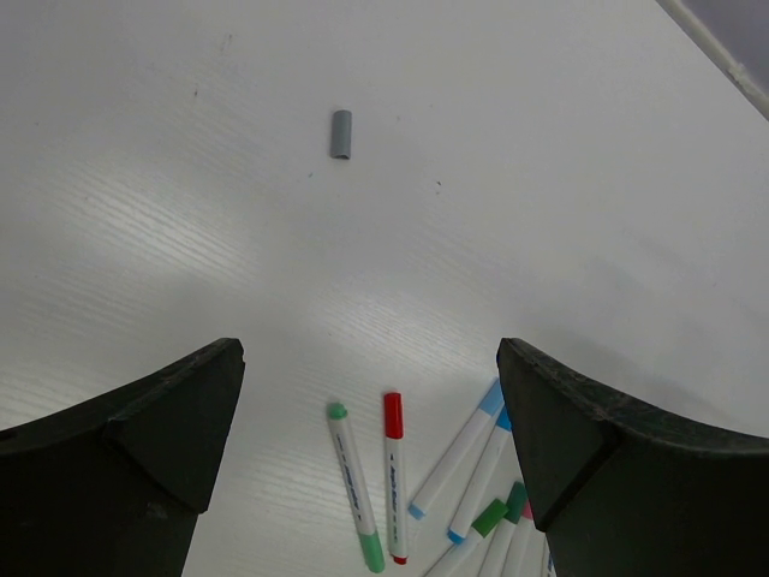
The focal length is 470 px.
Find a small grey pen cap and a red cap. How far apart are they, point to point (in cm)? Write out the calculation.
Small grey pen cap: at (343, 117), depth: about 30.8 cm
Red cap: at (393, 408), depth: about 32.7 cm
Offset across the image: about 19.8 cm
Depth offset = 32.7 - 30.8 = 1.9 cm
Distance = sqrt(offset across the image^2 + depth offset^2) = sqrt(19.8^2 + 1.9^2) = 19.9 cm
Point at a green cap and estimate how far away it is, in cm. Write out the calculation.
Location: (495, 511)
Edges: (477, 532), (503, 502)
Apparent size = sqrt((503 - 477)^2 + (532 - 502)^2) = 40 px
True size: about 3.0 cm
Distance = focal length * true size / apparent size = 470 * 3.0 / 40 = 35.2 cm
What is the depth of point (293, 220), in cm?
30.2
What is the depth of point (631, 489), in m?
0.071
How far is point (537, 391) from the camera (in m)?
0.113
